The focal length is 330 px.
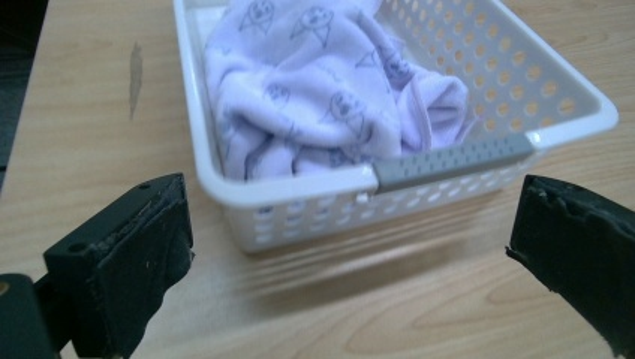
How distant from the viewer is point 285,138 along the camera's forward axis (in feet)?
0.560

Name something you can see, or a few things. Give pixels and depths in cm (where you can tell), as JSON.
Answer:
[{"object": "basket", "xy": [569, 112]}, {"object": "cloth", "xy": [330, 90], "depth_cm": 18.5}, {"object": "grey handle strip", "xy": [453, 160], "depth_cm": 13.2}]

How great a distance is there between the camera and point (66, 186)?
0.650ft

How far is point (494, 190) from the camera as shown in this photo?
23.1cm

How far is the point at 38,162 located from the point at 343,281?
20.5cm

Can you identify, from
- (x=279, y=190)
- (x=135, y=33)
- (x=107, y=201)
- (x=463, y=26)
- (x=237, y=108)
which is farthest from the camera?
(x=135, y=33)

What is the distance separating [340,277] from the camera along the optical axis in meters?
0.186

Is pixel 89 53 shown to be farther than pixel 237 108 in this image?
Yes

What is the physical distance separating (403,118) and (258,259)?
128mm

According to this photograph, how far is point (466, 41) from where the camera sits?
24.8 cm

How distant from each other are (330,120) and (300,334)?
0.373 feet

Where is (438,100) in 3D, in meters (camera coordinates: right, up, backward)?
(0.084, 0.055, -0.228)

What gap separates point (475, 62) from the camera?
24.3cm

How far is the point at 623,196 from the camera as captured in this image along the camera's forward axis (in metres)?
0.245

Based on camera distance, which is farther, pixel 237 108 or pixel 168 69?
pixel 168 69

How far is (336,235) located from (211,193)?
10.2 cm

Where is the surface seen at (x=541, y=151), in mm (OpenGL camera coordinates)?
(102, 13, -148)

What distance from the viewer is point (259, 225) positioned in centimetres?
15.8
